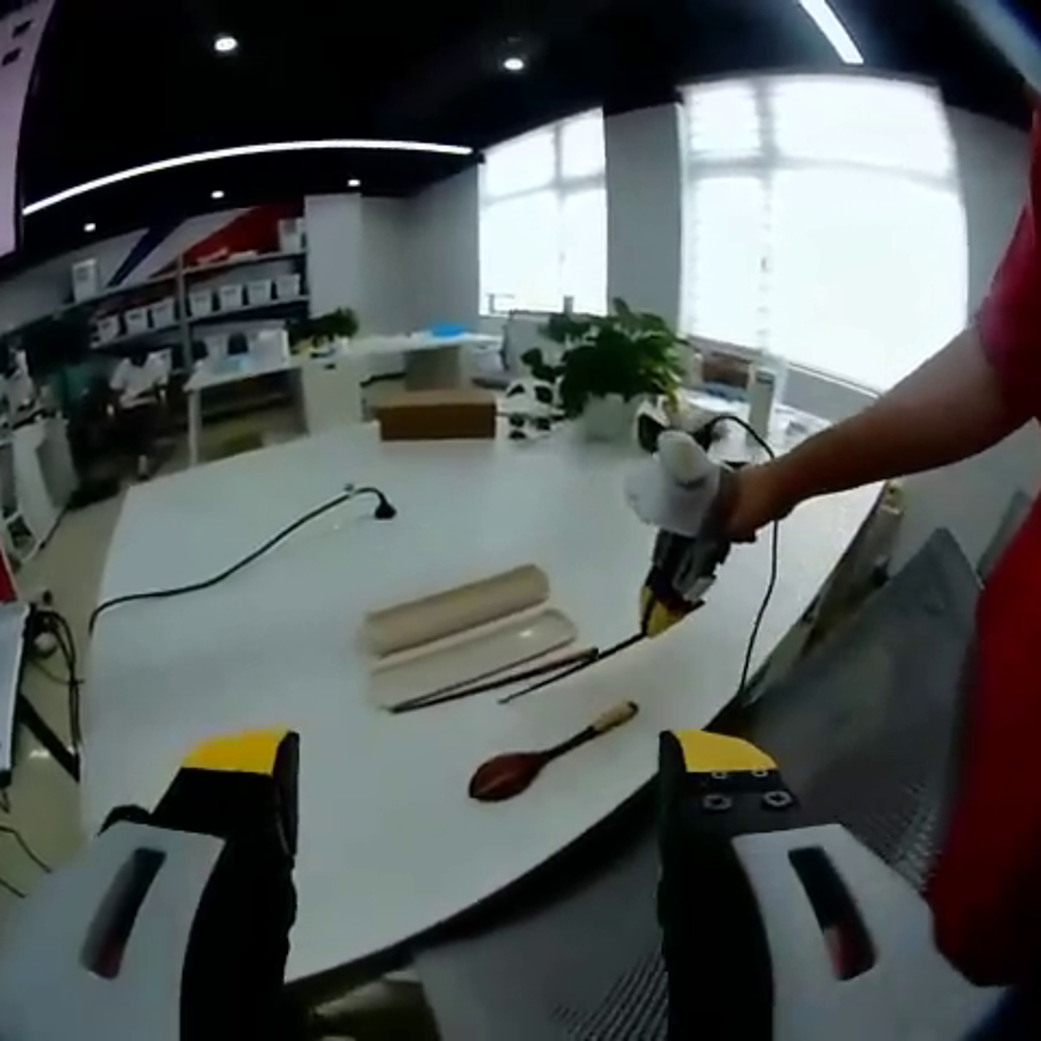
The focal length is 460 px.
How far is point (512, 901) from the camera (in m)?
0.264
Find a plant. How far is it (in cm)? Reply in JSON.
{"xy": [625, 352], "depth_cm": 104.2}
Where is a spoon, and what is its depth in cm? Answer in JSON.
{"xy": [508, 770], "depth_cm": 35.2}
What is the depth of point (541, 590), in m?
0.577
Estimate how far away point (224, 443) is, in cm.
356.3
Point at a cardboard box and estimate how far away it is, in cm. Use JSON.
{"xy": [417, 413], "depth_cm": 113.3}
